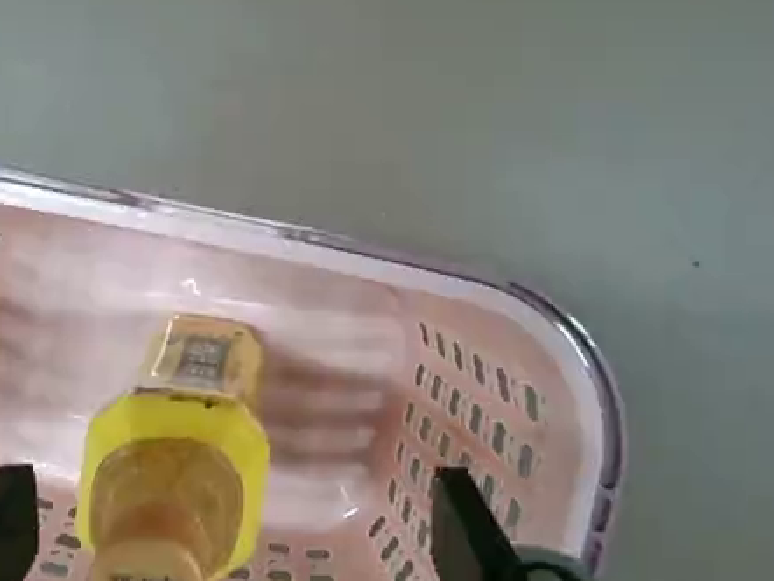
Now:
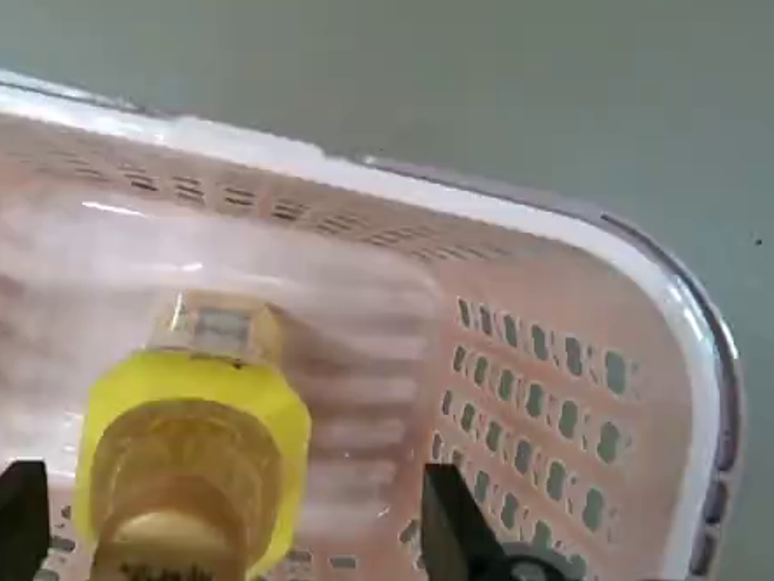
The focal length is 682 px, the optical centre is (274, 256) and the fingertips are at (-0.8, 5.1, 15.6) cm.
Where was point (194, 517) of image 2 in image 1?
[168, 537]
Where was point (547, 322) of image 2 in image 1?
[483, 354]
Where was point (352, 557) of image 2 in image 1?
[326, 549]
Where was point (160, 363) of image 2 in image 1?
[143, 404]
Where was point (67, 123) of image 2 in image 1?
[64, 213]
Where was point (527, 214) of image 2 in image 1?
[447, 282]
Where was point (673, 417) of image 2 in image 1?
[569, 445]
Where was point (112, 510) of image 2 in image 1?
[106, 528]
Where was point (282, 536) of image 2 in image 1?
[245, 545]
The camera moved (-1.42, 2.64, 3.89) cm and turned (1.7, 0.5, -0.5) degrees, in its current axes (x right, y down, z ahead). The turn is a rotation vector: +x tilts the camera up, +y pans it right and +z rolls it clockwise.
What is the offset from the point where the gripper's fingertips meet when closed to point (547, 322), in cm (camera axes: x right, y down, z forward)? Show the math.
Match in image 1: (483, 354)
Lens distortion: small
With the camera's turn undone = (483, 354) rotated by (-1.7, -0.5, 0.5) degrees = (477, 376)
Shift in x = 477 − 547 = -70 px
Pixels from centre = 477 − 274 = 203 px
Depth = (focal length × move right − pixels from centre × move ahead) / shift = (682 × (-1.42) − 203 × 3.89) / (-70) = (-968.44 − 789.67) / (-70) = -1758.11 / (-70) = 25.1 cm
Right of the camera = (x − centre x) × depth / focal length = (547 − 274) × 25.1 / 682 = 10.0 cm
Down from the camera = (y − centre y) × depth / focal length = (322 − 256) × 25.1 / 682 = 2.4 cm
Offset = (right, down, depth) − fingertips = (10.0, 2.4, 25.1) − (-0.8, 5.1, 15.6) = (10.8, -2.7, 9.5) cm
Between the fingers? no
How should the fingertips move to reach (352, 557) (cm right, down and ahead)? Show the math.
Match in image 1: (326, 549)
Lens distortion: small
With the camera's turn undone = (326, 549) rotated by (-1.7, -0.5, 0.5) degrees = (318, 574)
Shift in x = 318 − 352 = -34 px
Pixels from centre = 318 − 274 = 44 px
Depth = (focal length × move right − pixels from centre × move ahead) / shift = (682 × (-1.42) − 44 × 3.89) / (-34) = (-968.44 − 171.16) / (-34) = -1139.6 / (-34) = 33.5 cm
Right of the camera = (x − centre x) × depth / focal length = (352 − 274) × 33.5 / 682 = 3.8 cm
Down from the camera = (y − centre y) × depth / focal length = (557 − 256) × 33.5 / 682 = 14.8 cm
Offset = (right, down, depth) − fingertips = (3.8, 14.8, 33.5) − (-0.8, 5.1, 15.6) = (4.6, 9.7, 17.9) cm
Between the fingers? no
